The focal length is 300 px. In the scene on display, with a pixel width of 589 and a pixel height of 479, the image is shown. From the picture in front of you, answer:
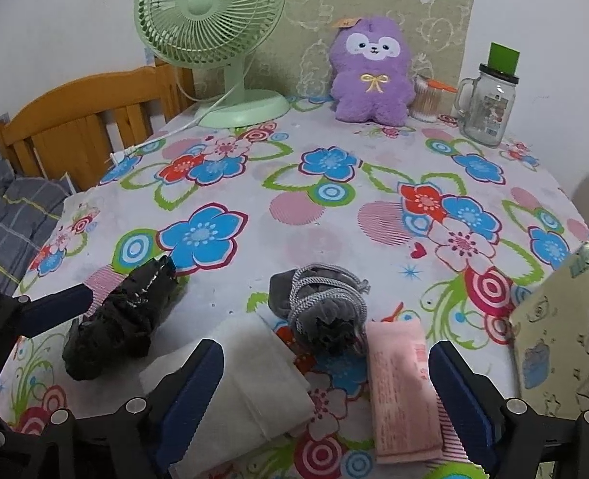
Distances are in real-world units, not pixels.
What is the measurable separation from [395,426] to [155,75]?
0.713 meters

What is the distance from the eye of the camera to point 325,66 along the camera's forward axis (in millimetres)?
529

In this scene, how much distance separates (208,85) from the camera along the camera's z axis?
0.590m

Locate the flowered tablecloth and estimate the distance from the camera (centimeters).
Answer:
(328, 233), 26.1 centimeters

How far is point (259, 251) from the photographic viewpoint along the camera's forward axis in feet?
0.814

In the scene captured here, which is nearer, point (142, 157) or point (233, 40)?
point (233, 40)

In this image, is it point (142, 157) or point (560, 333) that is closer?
point (560, 333)

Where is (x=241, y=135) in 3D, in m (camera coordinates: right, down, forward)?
(-0.083, -0.158, 0.429)

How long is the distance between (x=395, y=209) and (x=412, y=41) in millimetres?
416

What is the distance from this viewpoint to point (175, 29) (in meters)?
0.310

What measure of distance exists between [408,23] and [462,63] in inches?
5.32

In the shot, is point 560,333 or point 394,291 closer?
point 560,333

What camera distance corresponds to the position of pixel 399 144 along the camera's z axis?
399mm

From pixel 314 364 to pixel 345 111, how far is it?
40.2cm

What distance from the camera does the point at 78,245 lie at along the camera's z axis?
0.869 feet

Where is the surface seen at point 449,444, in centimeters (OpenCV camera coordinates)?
(8.9, 12.0, 12.6)

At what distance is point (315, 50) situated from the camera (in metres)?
0.509

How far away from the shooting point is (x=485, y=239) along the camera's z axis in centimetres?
25.2
